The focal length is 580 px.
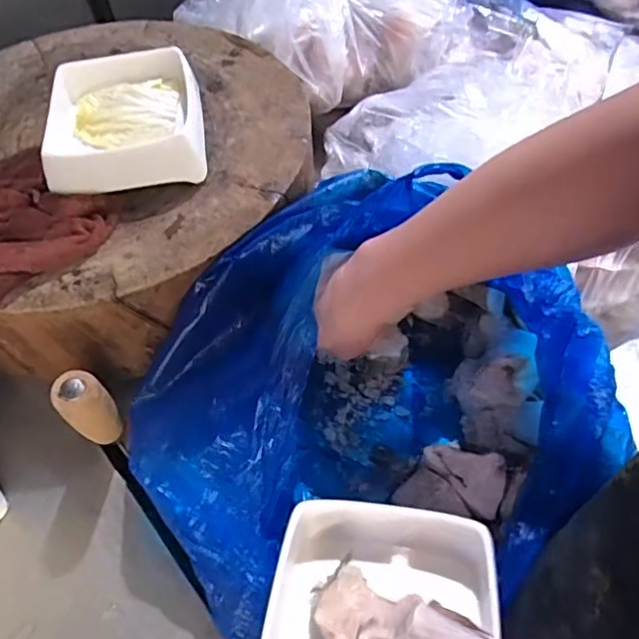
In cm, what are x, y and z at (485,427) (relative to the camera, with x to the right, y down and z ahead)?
(12.5, 8.1, 43.3)

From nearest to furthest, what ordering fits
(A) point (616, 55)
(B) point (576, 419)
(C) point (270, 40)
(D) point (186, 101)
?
(B) point (576, 419)
(D) point (186, 101)
(C) point (270, 40)
(A) point (616, 55)

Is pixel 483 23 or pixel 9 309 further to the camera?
pixel 483 23

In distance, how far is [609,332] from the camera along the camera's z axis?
51.7 centimetres

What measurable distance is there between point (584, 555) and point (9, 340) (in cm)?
41.7

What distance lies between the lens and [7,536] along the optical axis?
1.423 feet

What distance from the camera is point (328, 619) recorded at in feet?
1.000

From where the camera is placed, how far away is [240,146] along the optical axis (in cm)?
51.6

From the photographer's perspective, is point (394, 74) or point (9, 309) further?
point (394, 74)

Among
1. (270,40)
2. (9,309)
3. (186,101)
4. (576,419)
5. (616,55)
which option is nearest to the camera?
(576,419)

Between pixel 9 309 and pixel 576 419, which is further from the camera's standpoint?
pixel 9 309

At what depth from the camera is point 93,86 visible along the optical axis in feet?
1.764

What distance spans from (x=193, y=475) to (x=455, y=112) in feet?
1.238

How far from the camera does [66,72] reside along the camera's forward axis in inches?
20.78

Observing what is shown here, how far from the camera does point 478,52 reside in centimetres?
67.9

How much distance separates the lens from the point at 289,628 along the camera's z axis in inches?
13.22

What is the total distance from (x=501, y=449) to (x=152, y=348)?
0.948 feet

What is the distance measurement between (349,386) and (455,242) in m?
0.184

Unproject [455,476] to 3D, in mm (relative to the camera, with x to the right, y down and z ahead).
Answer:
(97, 113, 413)

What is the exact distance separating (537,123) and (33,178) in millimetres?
414

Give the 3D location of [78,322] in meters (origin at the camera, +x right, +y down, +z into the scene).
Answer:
(-0.180, 0.002, 0.432)

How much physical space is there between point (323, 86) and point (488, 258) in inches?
14.12

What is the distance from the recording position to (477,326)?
0.473 m
